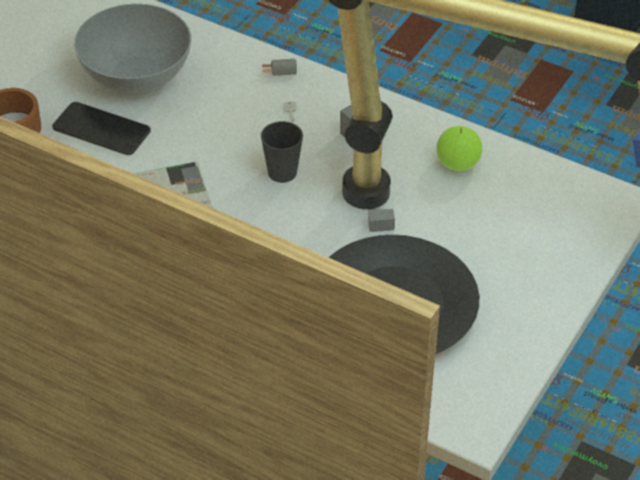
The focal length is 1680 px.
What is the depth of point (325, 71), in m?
2.841
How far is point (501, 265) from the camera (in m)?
2.537
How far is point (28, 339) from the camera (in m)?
2.152
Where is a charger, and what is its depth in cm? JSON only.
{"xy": [281, 67], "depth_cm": 281.7}
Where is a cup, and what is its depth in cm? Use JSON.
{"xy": [282, 150], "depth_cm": 259.1}
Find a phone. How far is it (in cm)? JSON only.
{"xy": [101, 128], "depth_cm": 272.8}
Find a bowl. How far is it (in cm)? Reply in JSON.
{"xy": [133, 47], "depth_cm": 286.4}
